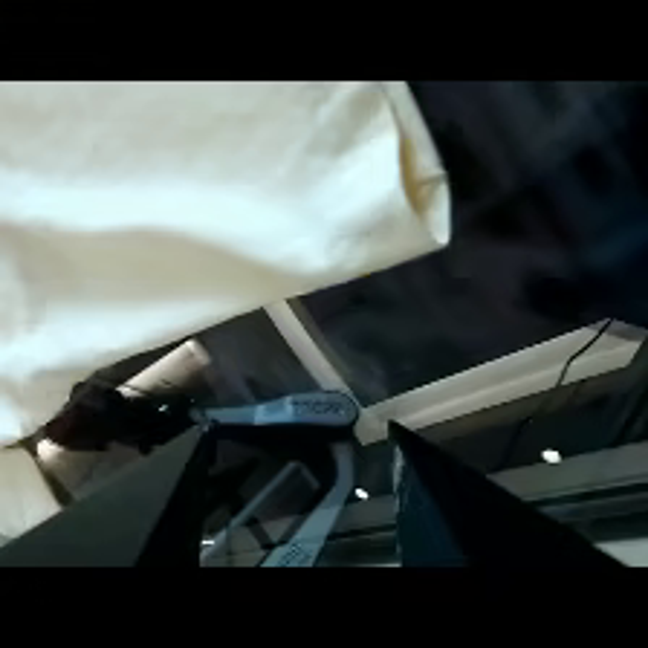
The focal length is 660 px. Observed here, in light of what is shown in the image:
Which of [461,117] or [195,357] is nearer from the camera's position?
[461,117]

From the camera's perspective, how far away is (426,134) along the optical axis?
0.651ft

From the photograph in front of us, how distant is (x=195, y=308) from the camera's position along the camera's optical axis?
11.43 inches

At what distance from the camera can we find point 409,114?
0.20 meters

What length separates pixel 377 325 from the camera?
0.795ft

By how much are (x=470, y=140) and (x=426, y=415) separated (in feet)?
0.33

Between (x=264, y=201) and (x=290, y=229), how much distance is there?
0.59 inches

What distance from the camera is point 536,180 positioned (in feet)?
0.61

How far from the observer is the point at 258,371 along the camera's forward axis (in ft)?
0.97

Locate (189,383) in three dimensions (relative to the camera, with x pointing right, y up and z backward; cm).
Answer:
(-4.6, -1.2, -33.4)

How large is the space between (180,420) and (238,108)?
0.576ft

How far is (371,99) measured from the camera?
20.3 centimetres

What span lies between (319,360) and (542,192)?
111 millimetres

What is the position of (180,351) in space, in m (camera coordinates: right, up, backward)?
(-0.050, 0.004, -0.326)

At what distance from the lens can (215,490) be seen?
1.189 feet

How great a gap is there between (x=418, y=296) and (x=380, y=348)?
28mm

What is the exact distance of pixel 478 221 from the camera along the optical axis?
7.90 inches

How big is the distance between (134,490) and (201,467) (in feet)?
0.09

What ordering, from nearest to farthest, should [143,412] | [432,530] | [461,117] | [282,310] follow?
[432,530]
[461,117]
[282,310]
[143,412]

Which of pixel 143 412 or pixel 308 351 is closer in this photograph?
pixel 308 351

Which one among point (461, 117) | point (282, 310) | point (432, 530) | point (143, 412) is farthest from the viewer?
point (143, 412)

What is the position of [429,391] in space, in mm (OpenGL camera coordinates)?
(54, -12, -241)

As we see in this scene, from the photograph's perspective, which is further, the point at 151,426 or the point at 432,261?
the point at 151,426
